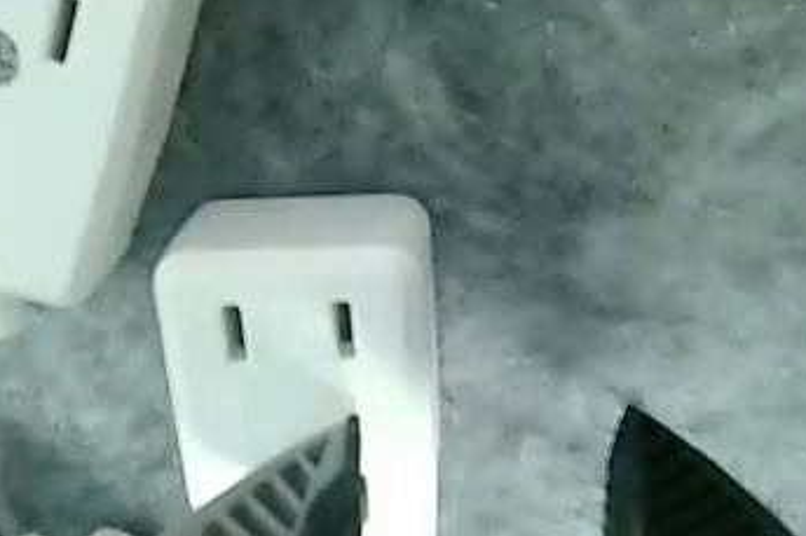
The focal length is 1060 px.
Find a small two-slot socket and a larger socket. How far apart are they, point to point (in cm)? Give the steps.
Small two-slot socket: at (301, 342), depth ≈ 12.3 cm
Larger socket: at (22, 19), depth ≈ 11.0 cm
Difference across the image ≈ 4.4 cm
Depth difference = 12.3 − 11.0 = 1.3 cm
Total distance = √(difference across the image² + depth difference²) = √(4.4² + 1.3²) = 4.6 cm
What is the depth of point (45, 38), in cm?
11.1
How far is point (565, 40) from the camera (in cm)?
12.5
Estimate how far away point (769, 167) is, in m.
0.130
